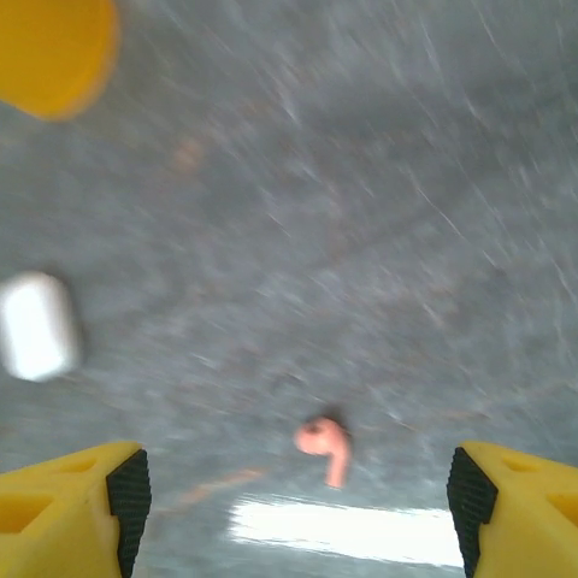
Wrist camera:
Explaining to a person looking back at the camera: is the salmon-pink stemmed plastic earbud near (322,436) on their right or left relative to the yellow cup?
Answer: left
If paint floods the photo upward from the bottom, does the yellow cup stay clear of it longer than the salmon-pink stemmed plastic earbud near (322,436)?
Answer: yes
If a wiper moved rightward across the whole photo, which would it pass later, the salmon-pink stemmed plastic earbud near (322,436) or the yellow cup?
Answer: the salmon-pink stemmed plastic earbud
